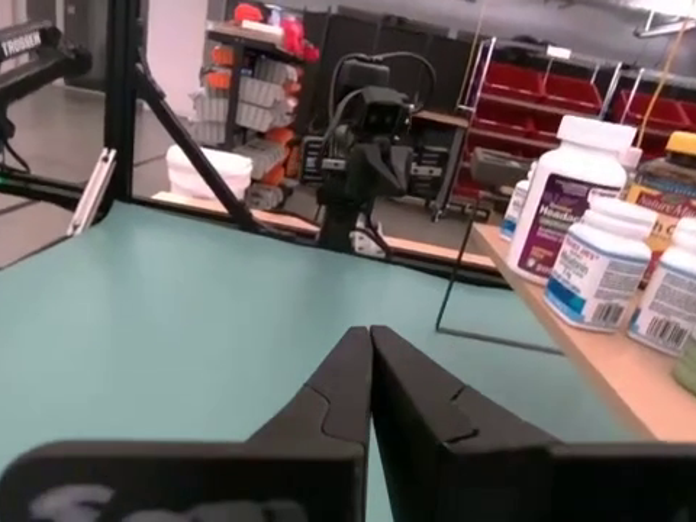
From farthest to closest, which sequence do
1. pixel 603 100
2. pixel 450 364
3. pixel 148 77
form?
pixel 603 100, pixel 148 77, pixel 450 364

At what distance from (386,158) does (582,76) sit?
179.35 inches

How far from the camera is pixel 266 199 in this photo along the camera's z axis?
3.311 m

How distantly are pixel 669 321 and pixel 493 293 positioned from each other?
436 mm

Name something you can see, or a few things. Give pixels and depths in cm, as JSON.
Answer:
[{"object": "amber bottle", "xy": [680, 174], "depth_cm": 41.4}, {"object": "shelf", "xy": [638, 383], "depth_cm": 27.0}]

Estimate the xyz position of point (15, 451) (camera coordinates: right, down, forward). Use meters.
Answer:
(-0.226, 0.129, 0.301)

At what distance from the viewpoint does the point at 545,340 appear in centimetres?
64.0

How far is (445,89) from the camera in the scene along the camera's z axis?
433.3 cm

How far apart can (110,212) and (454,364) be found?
56.4 centimetres

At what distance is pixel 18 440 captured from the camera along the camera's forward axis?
310 mm

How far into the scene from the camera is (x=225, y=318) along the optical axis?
1.695 feet

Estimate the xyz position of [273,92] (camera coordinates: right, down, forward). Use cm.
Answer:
(-44.5, -99.3, 273.8)

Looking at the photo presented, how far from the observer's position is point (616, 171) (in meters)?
0.366

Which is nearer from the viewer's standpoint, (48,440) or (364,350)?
(364,350)

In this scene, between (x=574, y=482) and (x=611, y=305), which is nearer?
(x=574, y=482)

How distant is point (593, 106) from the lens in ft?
14.001

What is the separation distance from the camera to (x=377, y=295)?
0.657 m

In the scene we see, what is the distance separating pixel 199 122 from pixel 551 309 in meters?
2.670
